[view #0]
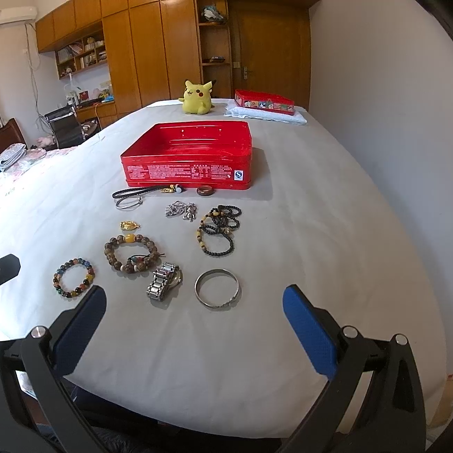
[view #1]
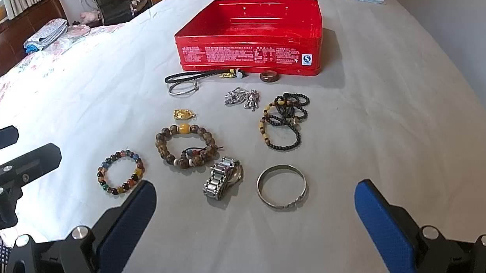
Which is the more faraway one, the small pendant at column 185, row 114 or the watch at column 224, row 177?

The small pendant, I'd say.

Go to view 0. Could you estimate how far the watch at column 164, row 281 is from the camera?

About 0.229m from the camera.

